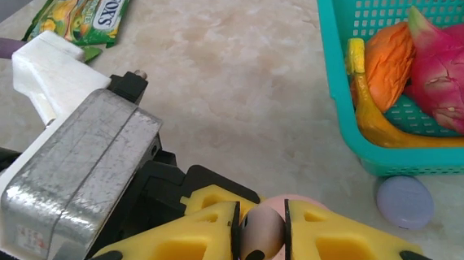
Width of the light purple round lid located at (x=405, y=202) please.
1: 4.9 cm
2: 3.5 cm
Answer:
1: 4.9 cm
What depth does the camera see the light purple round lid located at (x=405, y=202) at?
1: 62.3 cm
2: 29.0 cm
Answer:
2: 29.0 cm
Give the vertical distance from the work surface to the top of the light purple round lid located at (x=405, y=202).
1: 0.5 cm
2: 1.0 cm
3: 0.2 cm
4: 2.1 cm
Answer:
4: 2.1 cm
